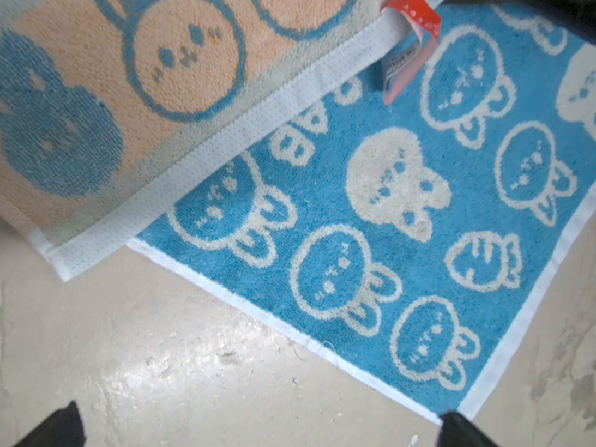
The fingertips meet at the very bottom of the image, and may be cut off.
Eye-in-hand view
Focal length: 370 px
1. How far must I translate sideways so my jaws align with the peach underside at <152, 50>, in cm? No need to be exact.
5 cm left
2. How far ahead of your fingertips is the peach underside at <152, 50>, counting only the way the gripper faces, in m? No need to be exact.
roughly 0.12 m
